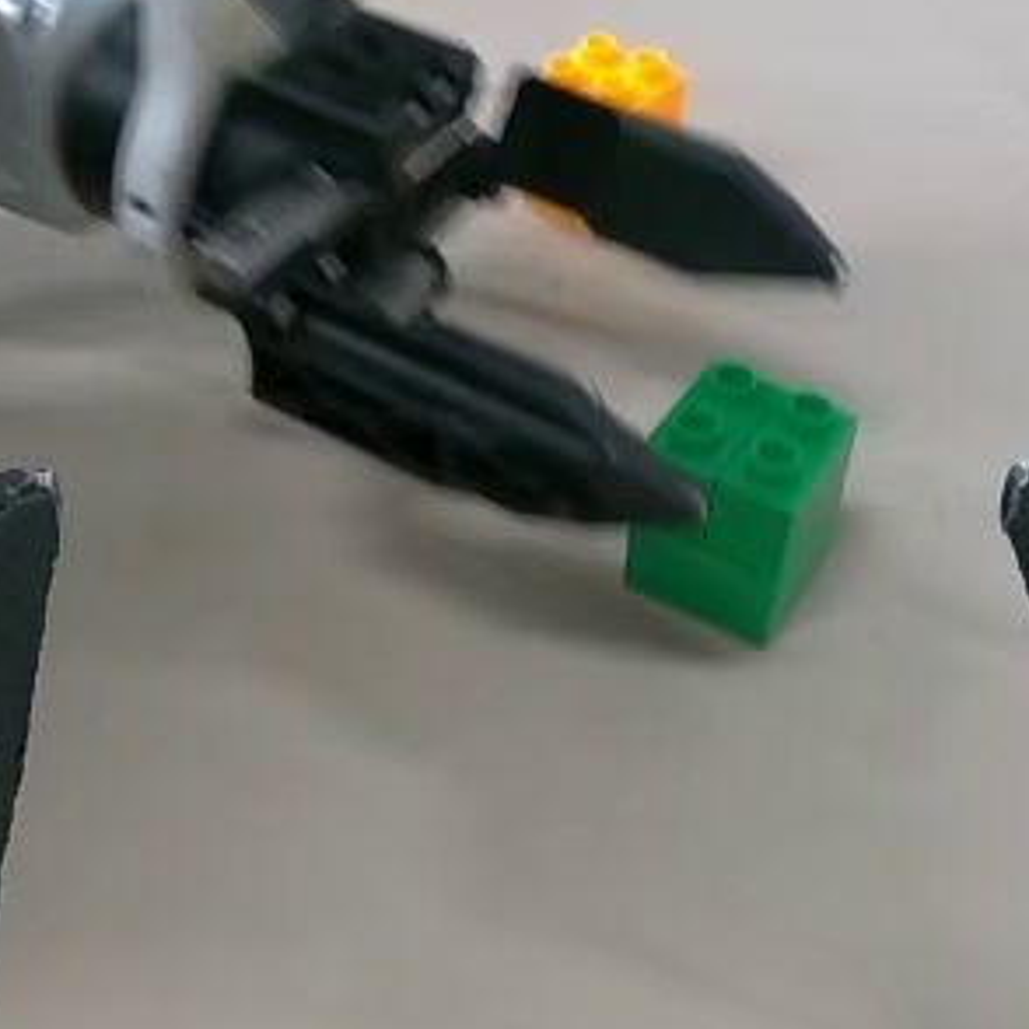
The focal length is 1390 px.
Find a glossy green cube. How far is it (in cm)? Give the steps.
Position in the image: (764, 442)
Edges: (688, 610), (786, 386)
Apparent size = √((786 - 688)² + (610 - 386)²) = 244 px
Real size ≈ 4.6 cm
Distance from the camera = focal length · real size / apparent size = 1390 · 4.6 / 244 = 26.2 cm
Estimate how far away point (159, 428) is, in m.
0.30
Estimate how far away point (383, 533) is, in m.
0.28
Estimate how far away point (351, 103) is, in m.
0.25
